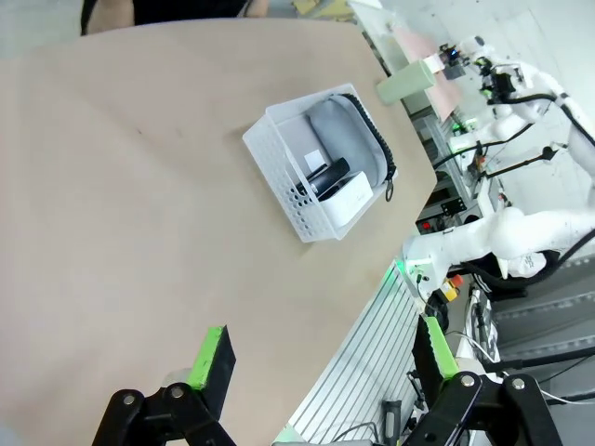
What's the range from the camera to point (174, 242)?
38.1 cm
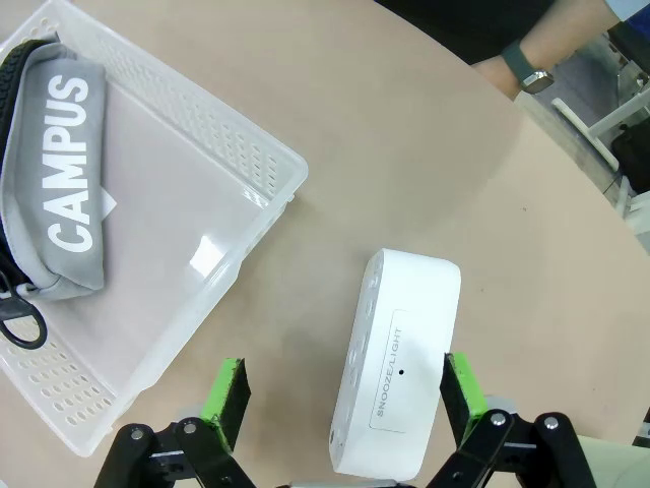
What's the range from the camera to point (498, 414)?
9.3 cm
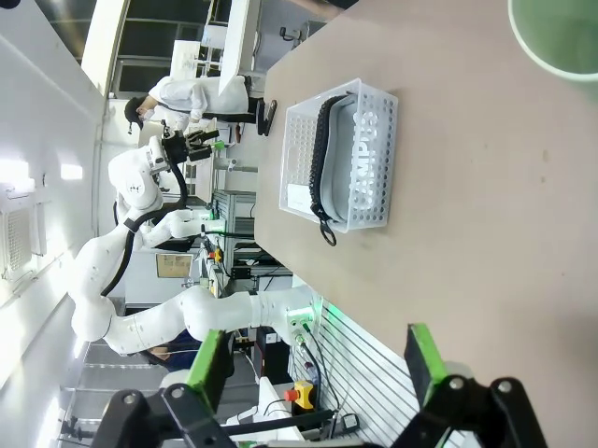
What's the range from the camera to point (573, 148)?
22.4 cm
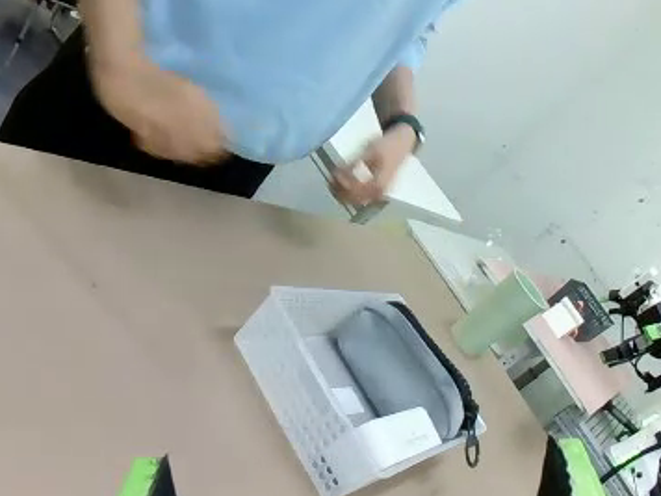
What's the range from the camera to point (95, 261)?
59.3 cm
